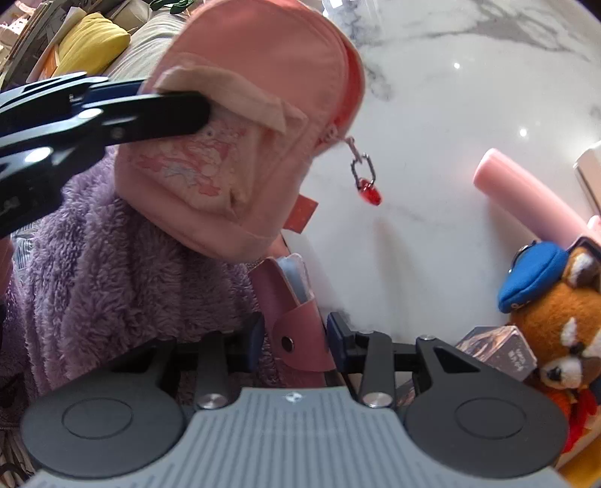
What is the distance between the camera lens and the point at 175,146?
92 mm

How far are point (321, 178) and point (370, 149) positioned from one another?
41 millimetres

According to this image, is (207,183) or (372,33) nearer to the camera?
(207,183)

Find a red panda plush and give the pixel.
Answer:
(556, 330)

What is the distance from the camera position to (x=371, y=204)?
17.5cm

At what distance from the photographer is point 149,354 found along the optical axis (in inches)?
2.97

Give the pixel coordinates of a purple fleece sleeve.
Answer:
(113, 270)

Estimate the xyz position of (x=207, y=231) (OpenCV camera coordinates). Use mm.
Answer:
(-35, -9, 105)

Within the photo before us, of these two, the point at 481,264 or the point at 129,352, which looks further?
the point at 481,264

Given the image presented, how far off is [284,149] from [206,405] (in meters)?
0.086

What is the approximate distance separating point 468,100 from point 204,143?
190mm

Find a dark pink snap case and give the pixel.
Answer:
(289, 312)

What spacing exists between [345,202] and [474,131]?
0.361 feet

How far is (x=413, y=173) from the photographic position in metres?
0.167

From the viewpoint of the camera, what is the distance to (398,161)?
173 millimetres

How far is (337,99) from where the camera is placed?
93 mm

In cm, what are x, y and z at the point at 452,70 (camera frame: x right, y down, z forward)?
(12.6, -15.0, 16.5)

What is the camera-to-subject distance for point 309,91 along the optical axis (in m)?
0.090

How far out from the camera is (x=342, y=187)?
0.185 metres

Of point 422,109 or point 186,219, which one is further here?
point 422,109
